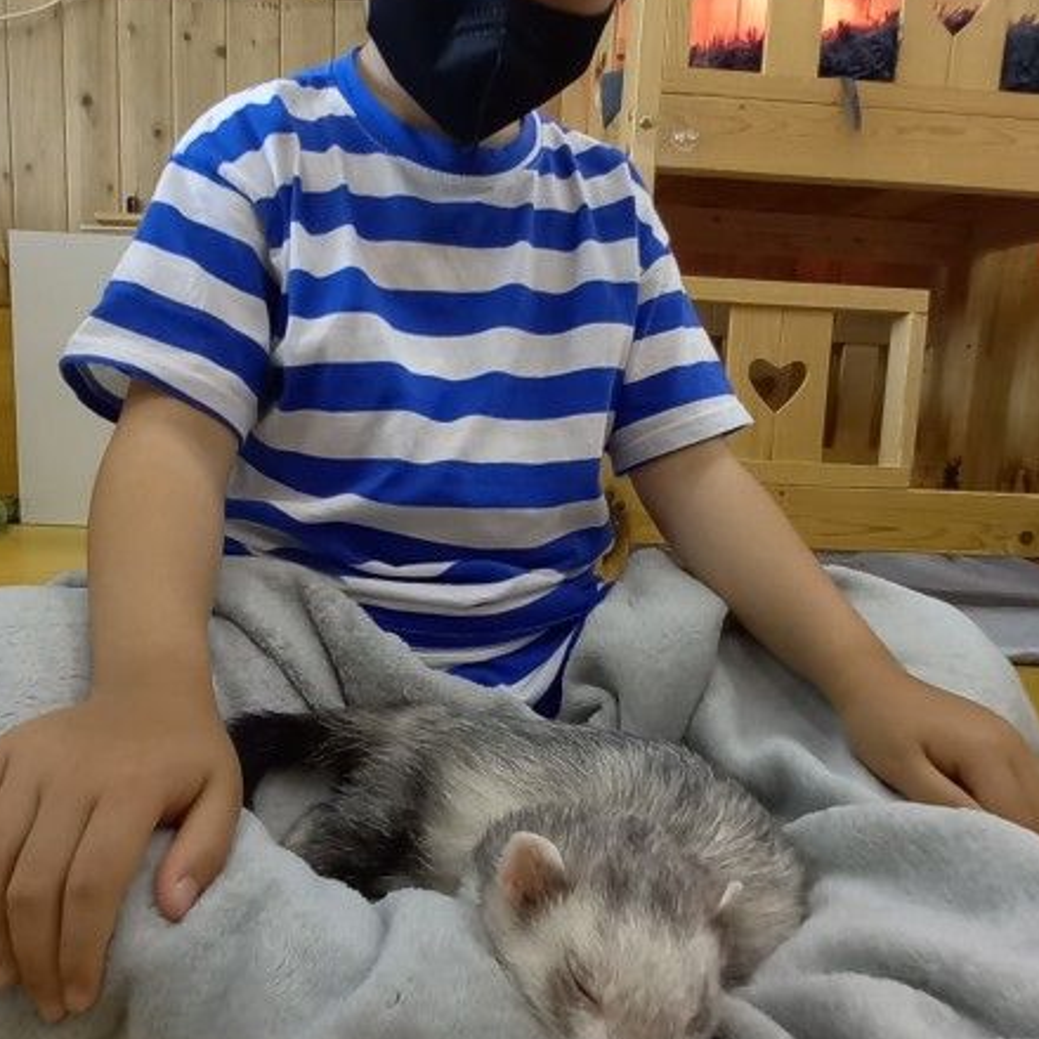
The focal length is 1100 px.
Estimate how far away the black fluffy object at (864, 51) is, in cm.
136.4
